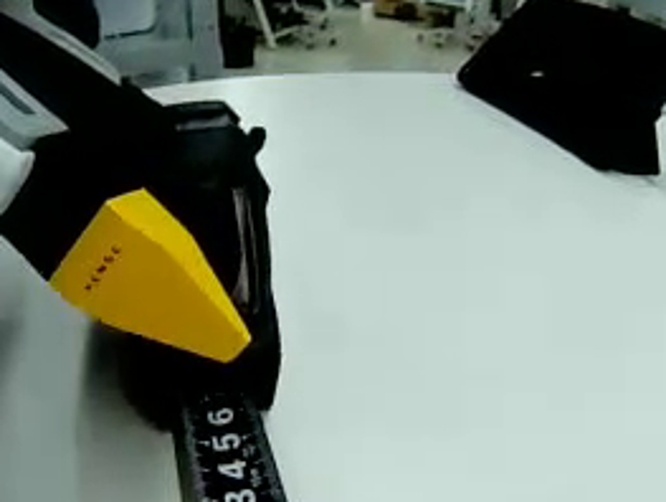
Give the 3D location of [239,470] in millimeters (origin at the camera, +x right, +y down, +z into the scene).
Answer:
(-24, 57, 130)

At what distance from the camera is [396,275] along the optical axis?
0.813 ft

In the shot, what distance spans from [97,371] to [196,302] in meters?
0.09

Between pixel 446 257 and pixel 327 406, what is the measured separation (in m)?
0.11

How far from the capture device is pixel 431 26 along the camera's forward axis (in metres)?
4.58

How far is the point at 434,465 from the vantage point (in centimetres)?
16.0

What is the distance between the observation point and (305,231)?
276 mm

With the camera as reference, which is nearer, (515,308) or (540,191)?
(515,308)

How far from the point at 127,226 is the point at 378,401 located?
0.11m

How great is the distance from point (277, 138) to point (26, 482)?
0.31 m

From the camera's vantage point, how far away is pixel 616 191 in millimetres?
352

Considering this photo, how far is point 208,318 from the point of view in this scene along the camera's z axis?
131 mm

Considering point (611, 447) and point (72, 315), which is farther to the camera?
point (72, 315)

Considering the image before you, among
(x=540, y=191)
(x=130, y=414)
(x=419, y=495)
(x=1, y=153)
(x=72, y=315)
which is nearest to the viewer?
(x=1, y=153)

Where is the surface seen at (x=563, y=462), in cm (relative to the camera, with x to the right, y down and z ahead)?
(8.0, 6.9, 16.1)

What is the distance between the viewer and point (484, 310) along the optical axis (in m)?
0.23

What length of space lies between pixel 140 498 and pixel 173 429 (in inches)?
1.01

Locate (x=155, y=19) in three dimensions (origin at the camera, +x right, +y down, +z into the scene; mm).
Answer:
(-390, -545, 1109)

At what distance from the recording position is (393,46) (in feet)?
12.96

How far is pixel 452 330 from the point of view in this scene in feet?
0.71

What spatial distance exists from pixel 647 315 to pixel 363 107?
1.011 feet

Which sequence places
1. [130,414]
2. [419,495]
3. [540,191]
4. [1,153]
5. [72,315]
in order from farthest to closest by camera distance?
[540,191] → [72,315] → [130,414] → [419,495] → [1,153]

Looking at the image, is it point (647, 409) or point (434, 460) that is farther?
point (647, 409)
